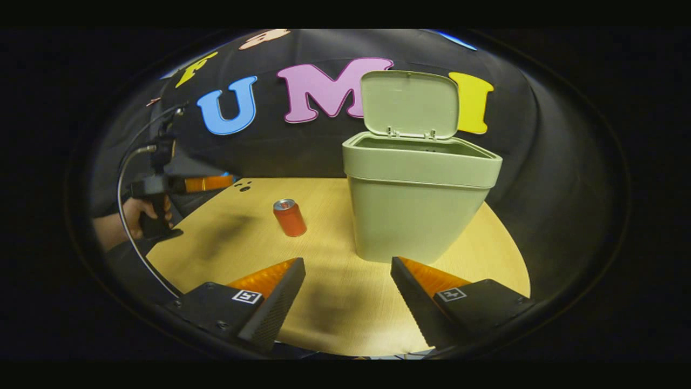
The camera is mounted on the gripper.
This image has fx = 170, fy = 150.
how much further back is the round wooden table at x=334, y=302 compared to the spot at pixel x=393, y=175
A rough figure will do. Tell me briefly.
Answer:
76 mm more distance.
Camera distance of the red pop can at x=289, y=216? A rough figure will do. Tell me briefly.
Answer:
Looks like 379 mm.
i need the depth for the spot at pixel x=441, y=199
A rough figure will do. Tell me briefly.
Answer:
That's 185 mm.
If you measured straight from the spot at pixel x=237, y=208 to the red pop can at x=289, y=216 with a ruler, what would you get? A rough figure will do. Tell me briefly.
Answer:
Roughly 336 mm.
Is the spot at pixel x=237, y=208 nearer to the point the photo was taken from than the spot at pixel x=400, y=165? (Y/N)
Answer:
N
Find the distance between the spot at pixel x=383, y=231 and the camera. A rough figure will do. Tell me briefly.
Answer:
Looks like 252 mm.
